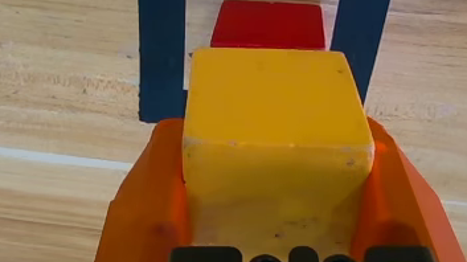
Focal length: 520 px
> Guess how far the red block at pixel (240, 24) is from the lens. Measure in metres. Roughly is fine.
0.19
